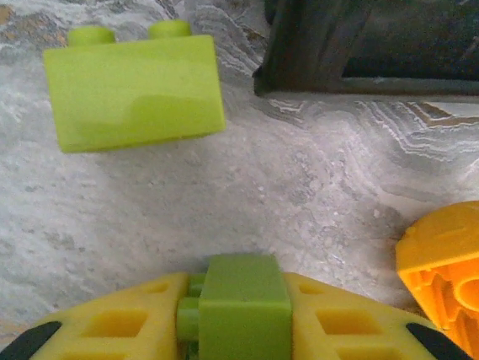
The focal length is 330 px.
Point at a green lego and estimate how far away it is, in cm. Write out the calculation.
Location: (119, 94)
Opposite edges: (50, 95), (217, 71)
Apparent size = √((217 − 50)² + (95 − 71)²) = 169 px
Physical size ≈ 3.1 cm
Distance = focal length × physical size / apparent size = 330 × 3.1 / 169 = 6.1 cm
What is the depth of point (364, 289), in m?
0.11
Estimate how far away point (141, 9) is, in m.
0.09
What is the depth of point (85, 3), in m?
0.09
